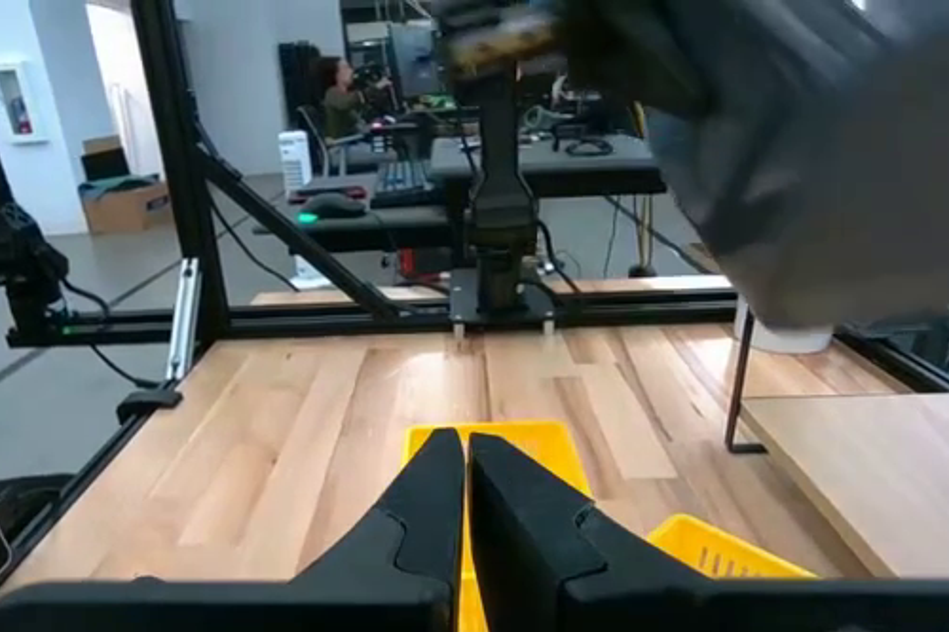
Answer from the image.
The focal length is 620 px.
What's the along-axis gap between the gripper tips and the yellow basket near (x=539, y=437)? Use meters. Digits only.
0.36
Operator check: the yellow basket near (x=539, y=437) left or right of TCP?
right
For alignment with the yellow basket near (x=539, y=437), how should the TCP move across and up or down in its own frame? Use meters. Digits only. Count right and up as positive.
(0.10, -0.20)
